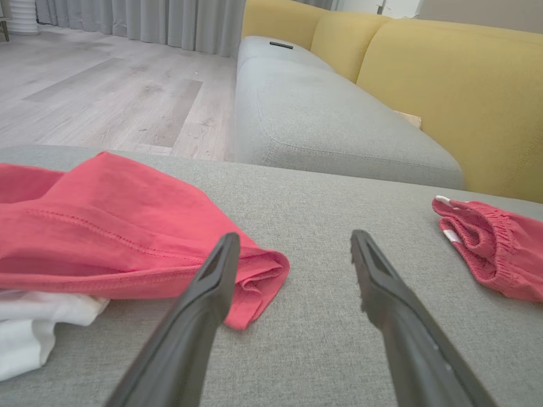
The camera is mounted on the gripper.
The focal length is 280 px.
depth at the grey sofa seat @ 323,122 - 0.67 m
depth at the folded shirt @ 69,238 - 0.16 m
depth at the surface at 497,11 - 1.05 m
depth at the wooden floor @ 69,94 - 1.51 m
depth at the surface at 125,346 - 0.16 m
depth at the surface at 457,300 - 0.22 m
